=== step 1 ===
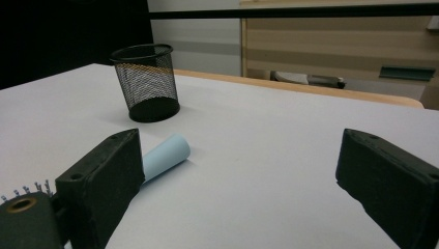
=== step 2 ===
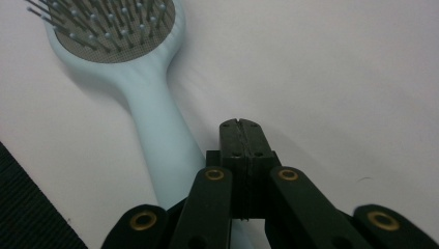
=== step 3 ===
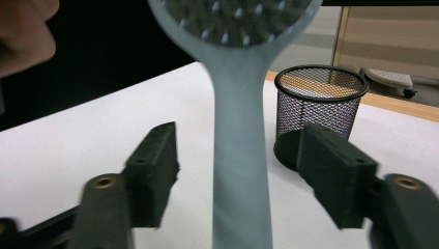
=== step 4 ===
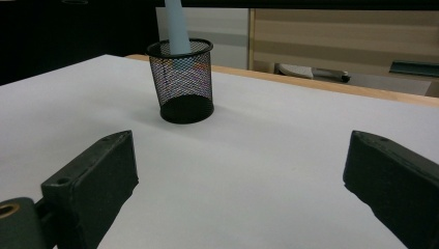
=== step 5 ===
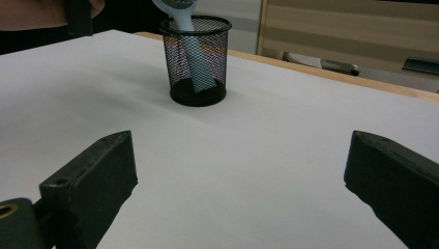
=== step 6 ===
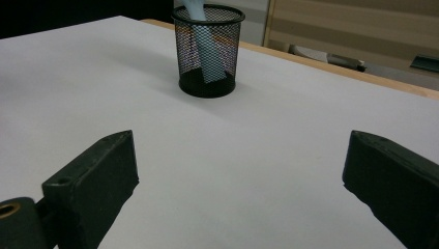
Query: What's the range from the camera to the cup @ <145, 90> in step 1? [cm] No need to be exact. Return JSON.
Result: {"answer_cm": 32}
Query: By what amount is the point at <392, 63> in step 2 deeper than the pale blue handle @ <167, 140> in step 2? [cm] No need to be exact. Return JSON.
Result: {"answer_cm": 5}
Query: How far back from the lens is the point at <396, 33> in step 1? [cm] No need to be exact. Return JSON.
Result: {"answer_cm": 109}
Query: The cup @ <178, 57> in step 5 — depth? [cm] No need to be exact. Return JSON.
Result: {"answer_cm": 27}
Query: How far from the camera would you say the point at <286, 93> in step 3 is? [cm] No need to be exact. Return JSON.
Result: {"answer_cm": 22}
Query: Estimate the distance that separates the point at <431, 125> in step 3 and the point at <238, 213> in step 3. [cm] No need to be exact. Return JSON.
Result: {"answer_cm": 36}
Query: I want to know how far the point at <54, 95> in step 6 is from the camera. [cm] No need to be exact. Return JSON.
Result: {"answer_cm": 29}
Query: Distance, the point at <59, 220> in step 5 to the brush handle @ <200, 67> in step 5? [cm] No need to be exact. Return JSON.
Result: {"answer_cm": 24}
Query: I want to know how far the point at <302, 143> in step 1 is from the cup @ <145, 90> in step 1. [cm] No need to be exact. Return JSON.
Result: {"answer_cm": 22}
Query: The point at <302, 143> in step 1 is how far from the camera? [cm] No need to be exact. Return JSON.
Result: {"answer_cm": 27}
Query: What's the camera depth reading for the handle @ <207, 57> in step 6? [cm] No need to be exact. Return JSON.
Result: {"answer_cm": 27}
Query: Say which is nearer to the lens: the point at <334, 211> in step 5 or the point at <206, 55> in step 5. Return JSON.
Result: {"answer": "point at <334, 211> in step 5"}
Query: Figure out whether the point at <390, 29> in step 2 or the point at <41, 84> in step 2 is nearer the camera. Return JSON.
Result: {"answer": "point at <41, 84> in step 2"}
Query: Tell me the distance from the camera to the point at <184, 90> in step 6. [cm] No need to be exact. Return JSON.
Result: {"answer_cm": 31}
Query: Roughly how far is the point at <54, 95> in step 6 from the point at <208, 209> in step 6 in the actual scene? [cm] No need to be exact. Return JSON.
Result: {"answer_cm": 26}
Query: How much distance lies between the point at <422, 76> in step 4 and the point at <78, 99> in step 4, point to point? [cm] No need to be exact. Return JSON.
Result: {"answer_cm": 150}
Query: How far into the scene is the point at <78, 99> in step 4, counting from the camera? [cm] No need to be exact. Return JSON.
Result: {"answer_cm": 40}
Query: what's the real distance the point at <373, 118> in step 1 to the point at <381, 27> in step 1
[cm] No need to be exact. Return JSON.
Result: {"answer_cm": 110}
